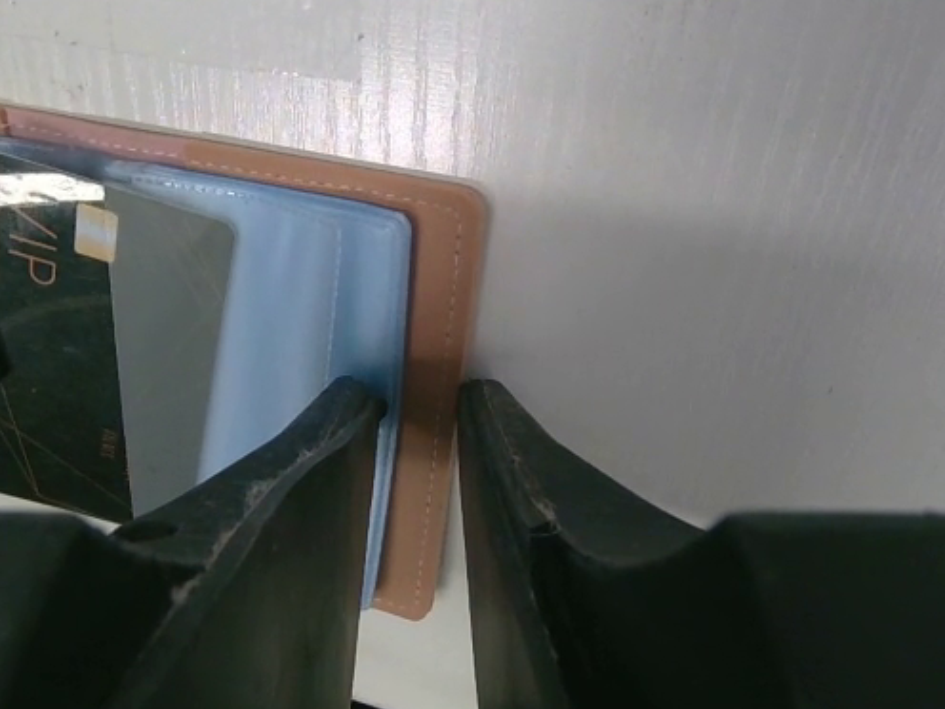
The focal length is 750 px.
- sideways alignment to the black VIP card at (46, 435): left by 0.086m
